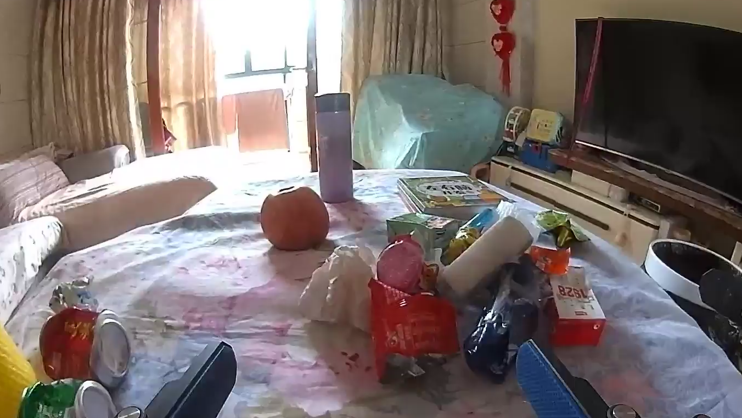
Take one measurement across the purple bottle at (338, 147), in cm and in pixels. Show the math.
Real size ≈ 6.3 cm
Endpoints: (318, 149), (351, 147)
Size in the image = √((351 − 318)² + (149 − 147)²) = 33 px
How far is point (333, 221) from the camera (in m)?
0.568
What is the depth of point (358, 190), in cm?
72.0
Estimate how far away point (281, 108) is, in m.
3.216
